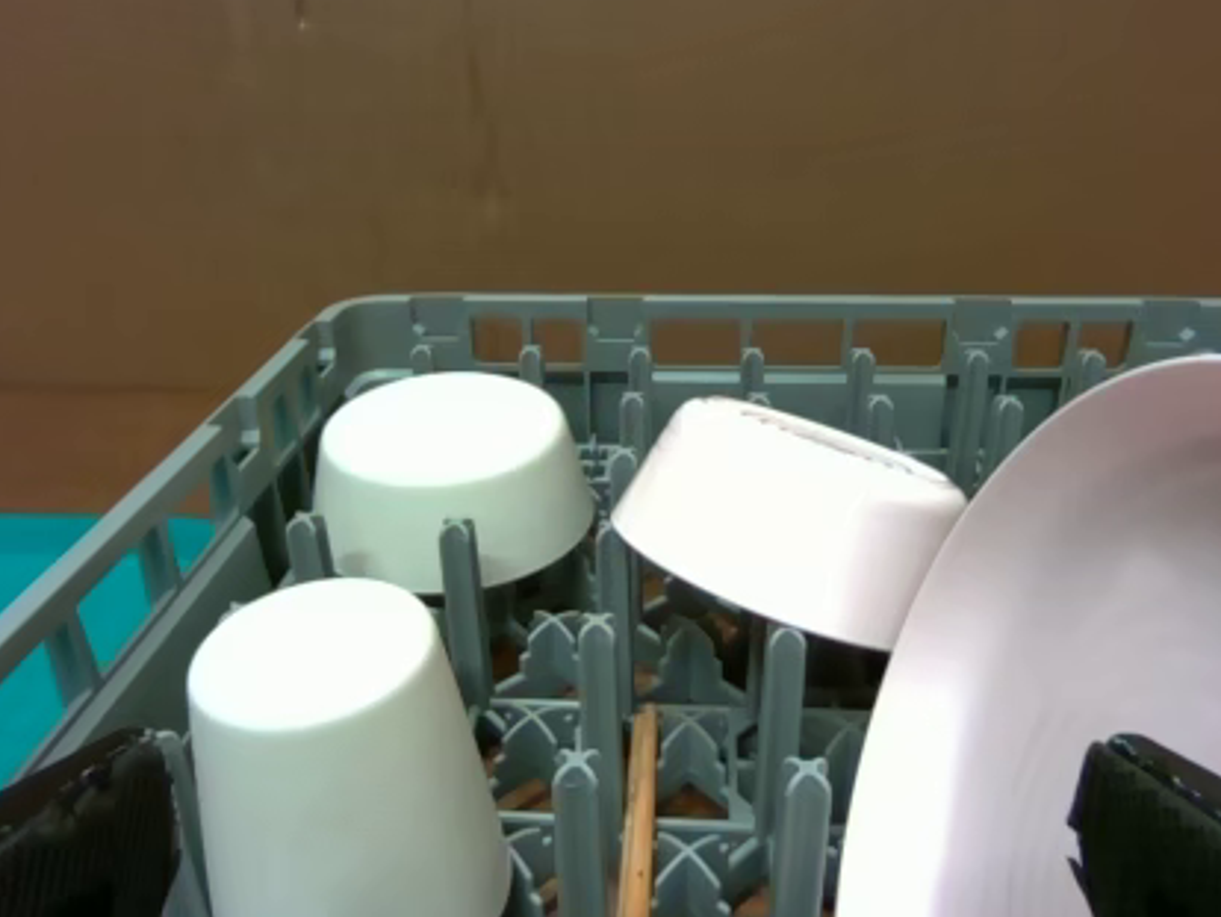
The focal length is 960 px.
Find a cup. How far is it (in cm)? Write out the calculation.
Pixel: (355, 853)
Edges: (200, 795), (478, 761)
Size in the image = √((478 - 200)² + (795 - 761)²) = 280 px
True size ≈ 6.4 cm
Depth = focal length · true size / size in the image = 960 · 6.4 / 280 = 21.9 cm
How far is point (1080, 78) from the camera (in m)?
0.530
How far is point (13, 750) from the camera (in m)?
0.355
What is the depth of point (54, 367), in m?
0.676
